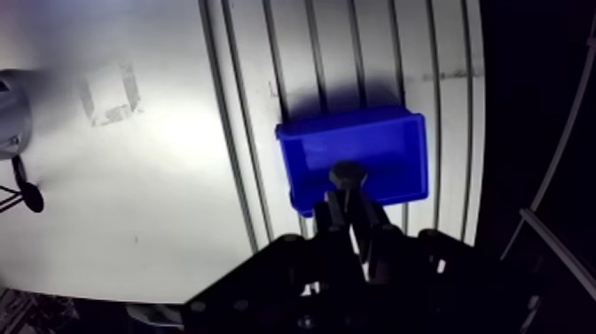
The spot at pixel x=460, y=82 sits 392 millimetres from the camera.
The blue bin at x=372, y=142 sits 432 millimetres from the camera.
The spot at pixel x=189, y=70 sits 399 millimetres from the camera.
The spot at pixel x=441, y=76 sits 393 millimetres from the camera.
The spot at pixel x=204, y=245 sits 498 millimetres from the camera.
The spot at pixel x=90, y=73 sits 405 millimetres from the camera.
